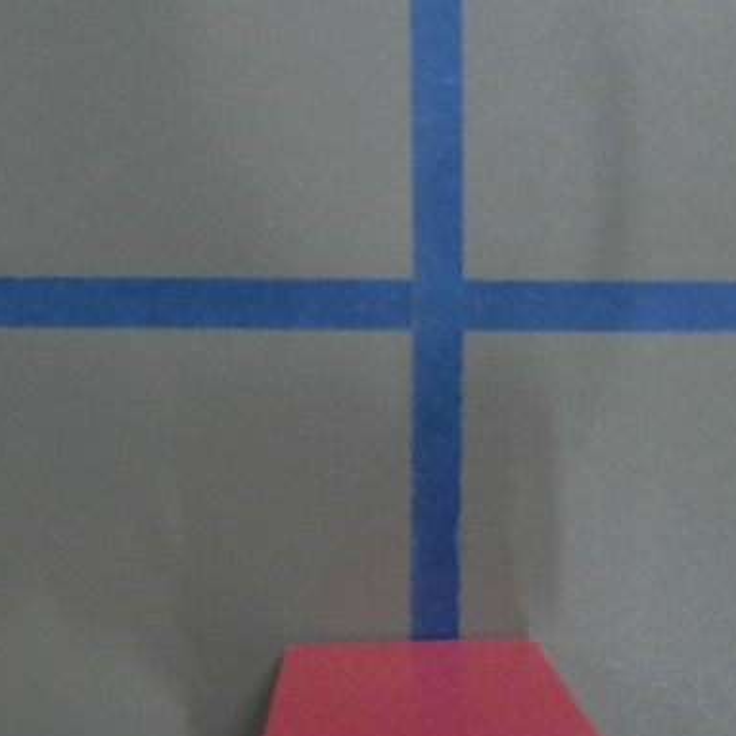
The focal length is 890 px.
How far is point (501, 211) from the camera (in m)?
0.175
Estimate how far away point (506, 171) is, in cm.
17.5
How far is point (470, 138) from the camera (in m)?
0.175
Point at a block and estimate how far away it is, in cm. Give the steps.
Position in the image: (472, 717)
Edges: (269, 717), (587, 717)
Size in pixels = 587 − 269 = 318 px
Actual size ≈ 5.0 cm
Distance = focal length × actual size / size in pixels = 890 × 5.0 / 318 = 14.0 cm
